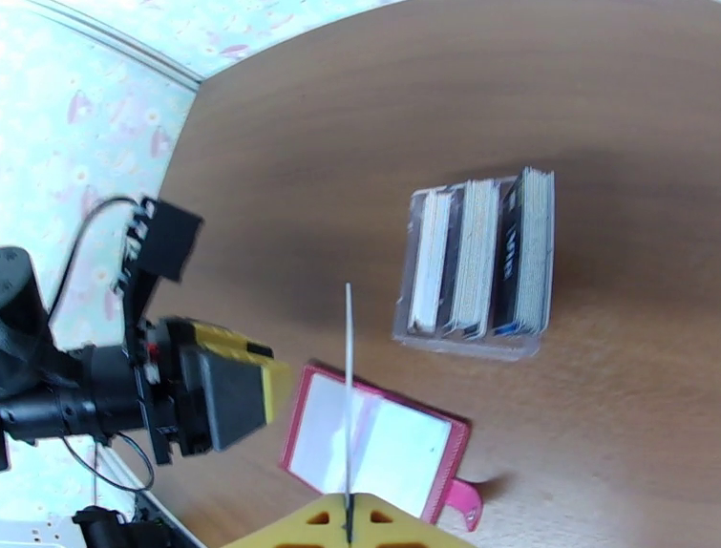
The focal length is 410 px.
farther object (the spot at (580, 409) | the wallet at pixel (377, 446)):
wallet at pixel (377, 446)
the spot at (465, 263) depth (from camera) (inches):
8.8
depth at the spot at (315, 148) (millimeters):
416
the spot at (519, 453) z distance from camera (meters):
0.237
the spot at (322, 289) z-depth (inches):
14.3
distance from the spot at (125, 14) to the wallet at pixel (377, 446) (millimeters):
746
